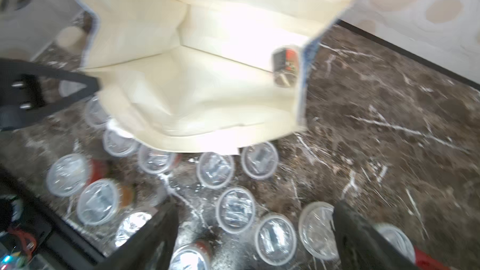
Looking down the gripper's axis, the fingertips are behind the red-labelled jar @ (73,172) by 179 millimeters.
Measured sideways from the fingers, the position of the red-labelled jar @ (73,172) is 333 millimeters to the left.
